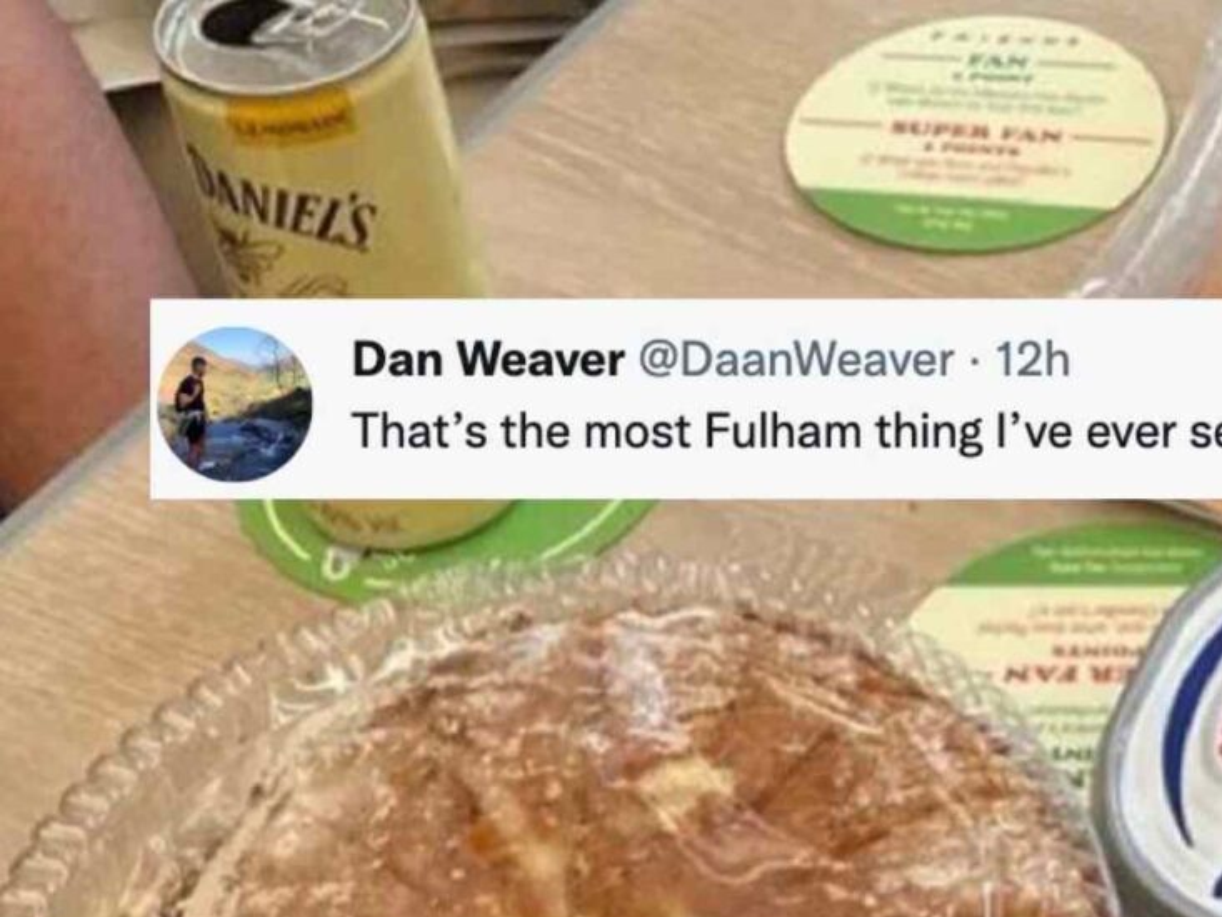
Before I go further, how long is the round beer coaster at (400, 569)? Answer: Approximately 10.0 cm.
